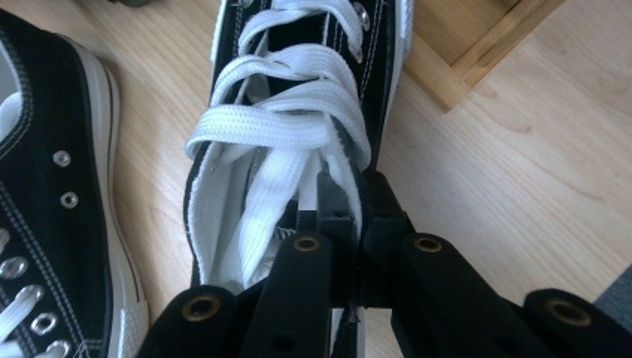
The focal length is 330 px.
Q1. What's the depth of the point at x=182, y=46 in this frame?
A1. 0.226 meters.

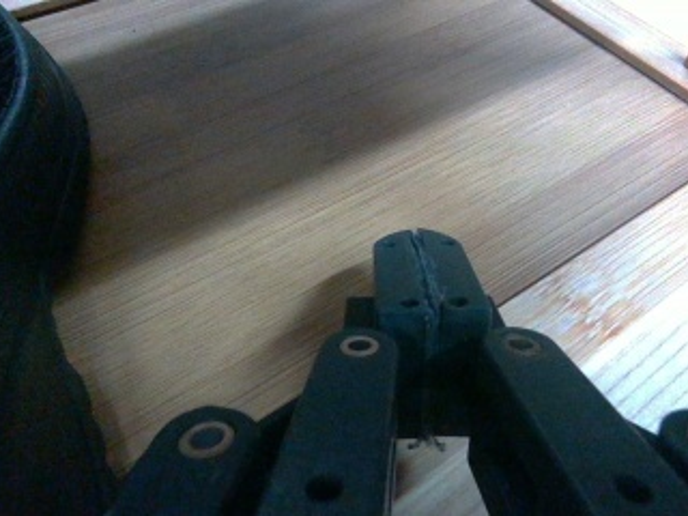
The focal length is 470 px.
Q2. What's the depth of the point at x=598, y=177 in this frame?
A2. 0.131 meters.

